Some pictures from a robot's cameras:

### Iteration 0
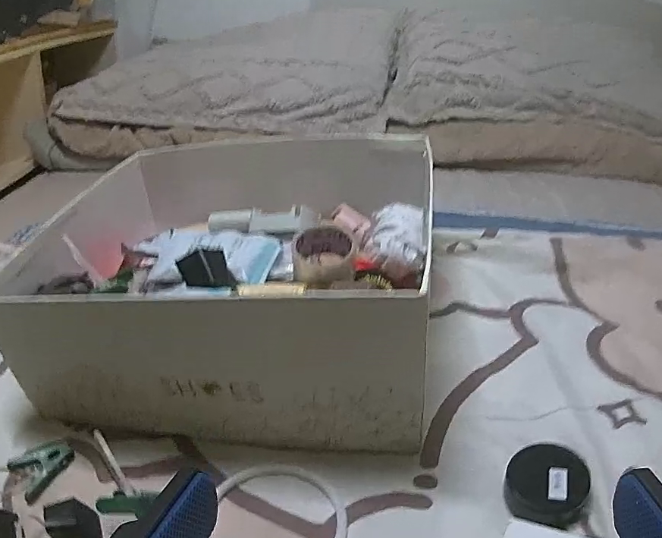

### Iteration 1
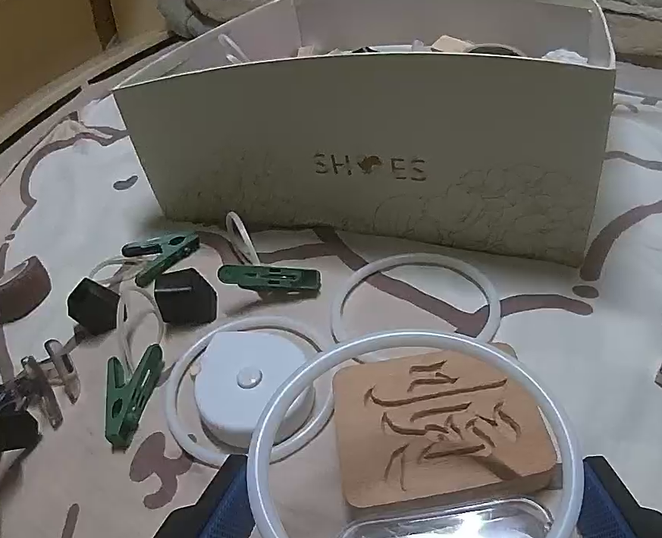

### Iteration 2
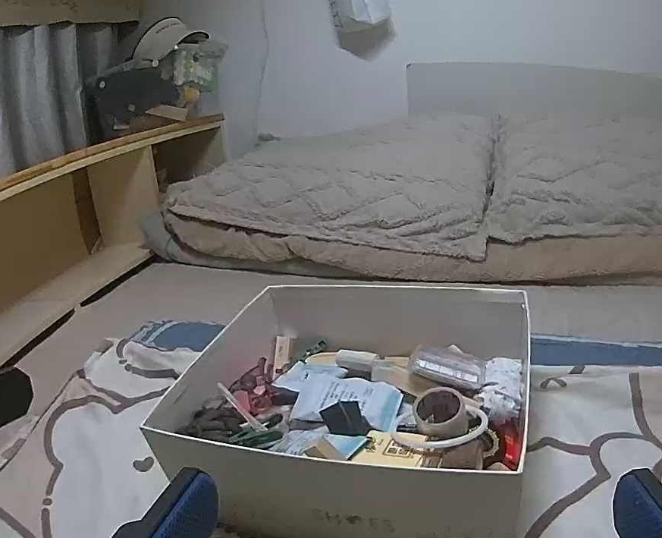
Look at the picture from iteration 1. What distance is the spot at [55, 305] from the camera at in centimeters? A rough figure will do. Approximately 28 cm.
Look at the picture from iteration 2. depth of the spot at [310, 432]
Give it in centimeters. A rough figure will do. I'd say 38 cm.
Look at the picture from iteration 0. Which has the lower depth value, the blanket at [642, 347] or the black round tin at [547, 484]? the black round tin
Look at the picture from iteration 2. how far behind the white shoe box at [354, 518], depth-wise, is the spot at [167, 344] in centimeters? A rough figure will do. That's about 38 cm.
